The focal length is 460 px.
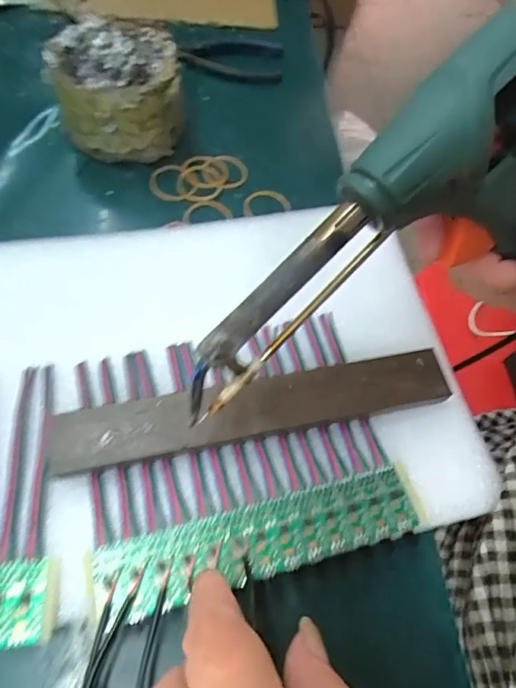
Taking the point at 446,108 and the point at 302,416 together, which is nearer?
the point at 446,108

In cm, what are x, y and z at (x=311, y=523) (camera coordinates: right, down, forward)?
(2.7, 8.9, 22.7)

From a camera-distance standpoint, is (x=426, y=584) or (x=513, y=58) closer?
(x=513, y=58)

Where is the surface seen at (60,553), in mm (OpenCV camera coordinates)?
(-91, 96, 211)

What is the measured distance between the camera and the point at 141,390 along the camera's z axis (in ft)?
0.835

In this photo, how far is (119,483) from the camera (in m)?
0.227

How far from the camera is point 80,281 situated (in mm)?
287

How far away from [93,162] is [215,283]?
5.33 inches

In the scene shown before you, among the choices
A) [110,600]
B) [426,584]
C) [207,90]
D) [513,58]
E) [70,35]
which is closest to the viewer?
[513,58]

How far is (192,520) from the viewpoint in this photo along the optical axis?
0.223 m

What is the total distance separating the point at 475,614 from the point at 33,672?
0.211 metres

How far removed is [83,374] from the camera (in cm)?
25.0

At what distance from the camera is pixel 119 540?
21.6 centimetres

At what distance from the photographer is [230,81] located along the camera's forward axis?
388mm

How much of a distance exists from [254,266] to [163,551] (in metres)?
0.182

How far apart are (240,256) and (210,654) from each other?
233 millimetres

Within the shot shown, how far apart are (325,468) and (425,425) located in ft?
0.209

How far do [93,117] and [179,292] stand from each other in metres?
0.126

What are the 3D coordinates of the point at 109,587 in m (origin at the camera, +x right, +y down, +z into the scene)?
(-0.067, 0.109, 0.206)

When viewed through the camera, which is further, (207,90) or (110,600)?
(207,90)

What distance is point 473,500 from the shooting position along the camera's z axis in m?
0.240

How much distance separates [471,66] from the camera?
0.157 metres

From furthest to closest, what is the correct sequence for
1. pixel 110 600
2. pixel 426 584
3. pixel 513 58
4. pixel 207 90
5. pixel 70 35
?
1. pixel 207 90
2. pixel 70 35
3. pixel 426 584
4. pixel 110 600
5. pixel 513 58
